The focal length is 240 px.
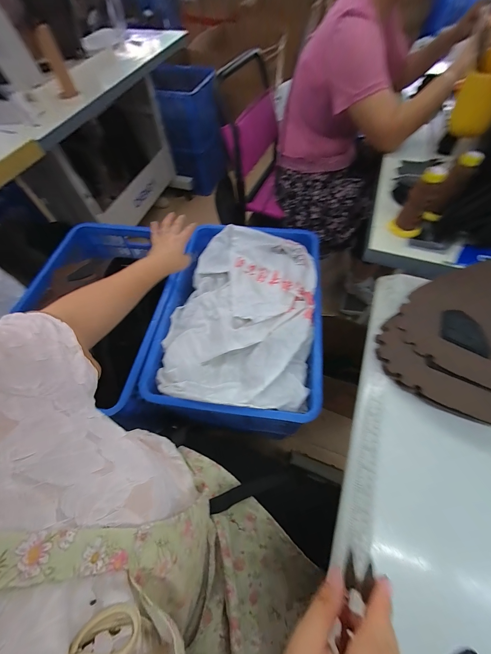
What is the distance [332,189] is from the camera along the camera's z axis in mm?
831

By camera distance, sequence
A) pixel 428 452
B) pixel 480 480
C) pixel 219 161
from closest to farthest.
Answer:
pixel 480 480 → pixel 428 452 → pixel 219 161

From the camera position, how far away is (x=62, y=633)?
5.71 inches

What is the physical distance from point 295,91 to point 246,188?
0.36 metres

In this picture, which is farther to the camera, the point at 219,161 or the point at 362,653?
the point at 219,161

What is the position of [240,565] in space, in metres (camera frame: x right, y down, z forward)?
(-0.008, 0.409, 0.412)

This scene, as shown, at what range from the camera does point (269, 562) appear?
439 millimetres

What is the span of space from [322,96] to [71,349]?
882 millimetres

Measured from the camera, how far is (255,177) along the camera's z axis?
98.4 centimetres

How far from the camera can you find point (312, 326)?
59.3cm

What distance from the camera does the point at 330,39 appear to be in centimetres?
57.3

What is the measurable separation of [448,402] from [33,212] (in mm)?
1621

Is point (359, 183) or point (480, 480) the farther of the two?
point (359, 183)

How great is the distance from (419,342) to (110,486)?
1.473 ft

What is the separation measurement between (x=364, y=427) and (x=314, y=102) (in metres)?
0.86

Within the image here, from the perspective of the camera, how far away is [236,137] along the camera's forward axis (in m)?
0.83

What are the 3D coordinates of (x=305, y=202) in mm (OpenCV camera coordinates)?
(220, -454, 873)

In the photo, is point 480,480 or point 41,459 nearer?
point 41,459

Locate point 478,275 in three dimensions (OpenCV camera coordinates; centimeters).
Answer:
(38.1, -8.4, 39.2)

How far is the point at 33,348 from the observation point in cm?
25.3

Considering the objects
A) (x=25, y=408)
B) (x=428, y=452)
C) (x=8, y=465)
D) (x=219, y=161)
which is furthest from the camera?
(x=219, y=161)

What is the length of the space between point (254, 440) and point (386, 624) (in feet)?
2.60

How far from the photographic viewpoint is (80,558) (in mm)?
164
